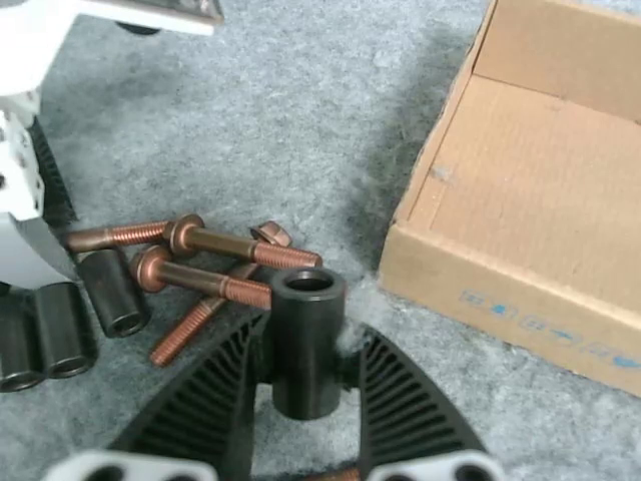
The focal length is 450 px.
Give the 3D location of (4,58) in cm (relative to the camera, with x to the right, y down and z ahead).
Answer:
(-9.3, -5.2, 12.7)

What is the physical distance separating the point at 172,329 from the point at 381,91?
16.8 centimetres

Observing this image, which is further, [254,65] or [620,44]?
[254,65]

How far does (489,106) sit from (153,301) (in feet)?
0.649

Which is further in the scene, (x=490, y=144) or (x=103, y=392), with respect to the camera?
(x=490, y=144)

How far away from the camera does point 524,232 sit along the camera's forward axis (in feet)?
0.684

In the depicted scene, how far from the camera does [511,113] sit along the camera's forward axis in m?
0.245

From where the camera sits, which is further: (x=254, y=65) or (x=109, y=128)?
(x=254, y=65)

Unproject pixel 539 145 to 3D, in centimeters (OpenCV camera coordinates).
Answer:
(10.7, -4.9, 23.4)

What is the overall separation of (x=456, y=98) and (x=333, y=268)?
0.330 ft

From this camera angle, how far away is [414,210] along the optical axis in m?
0.214

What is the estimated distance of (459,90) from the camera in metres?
0.220

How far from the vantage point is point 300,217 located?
0.702 ft

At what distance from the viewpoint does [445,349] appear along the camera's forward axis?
0.183 m

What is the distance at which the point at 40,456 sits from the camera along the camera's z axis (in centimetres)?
16.6

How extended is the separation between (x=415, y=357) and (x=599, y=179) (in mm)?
133

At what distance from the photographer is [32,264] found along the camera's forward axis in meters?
0.168
